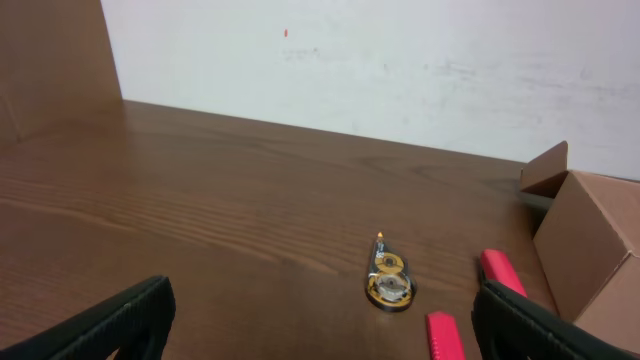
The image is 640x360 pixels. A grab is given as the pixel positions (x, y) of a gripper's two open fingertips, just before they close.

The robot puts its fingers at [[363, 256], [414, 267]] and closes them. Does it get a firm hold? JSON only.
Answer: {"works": true}

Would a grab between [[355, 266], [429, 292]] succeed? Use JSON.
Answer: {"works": true}

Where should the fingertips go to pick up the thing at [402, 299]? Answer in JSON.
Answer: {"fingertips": [[360, 264], [425, 285]]}

